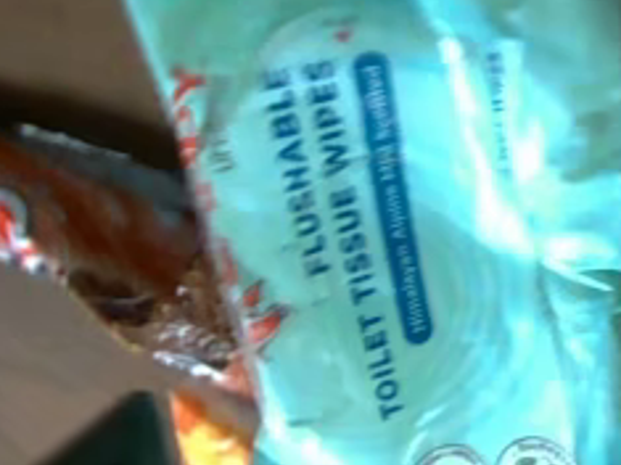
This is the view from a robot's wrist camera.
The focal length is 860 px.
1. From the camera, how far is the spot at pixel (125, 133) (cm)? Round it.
The depth is 22 centimeters.
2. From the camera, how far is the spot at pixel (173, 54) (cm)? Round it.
The depth is 12 centimeters.
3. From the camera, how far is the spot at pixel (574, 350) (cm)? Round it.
The depth is 13 centimeters.
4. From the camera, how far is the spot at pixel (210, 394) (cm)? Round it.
The depth is 21 centimeters.
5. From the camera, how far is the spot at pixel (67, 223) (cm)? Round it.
The depth is 21 centimeters.
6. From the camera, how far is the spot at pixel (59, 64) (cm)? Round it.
The depth is 22 centimeters.
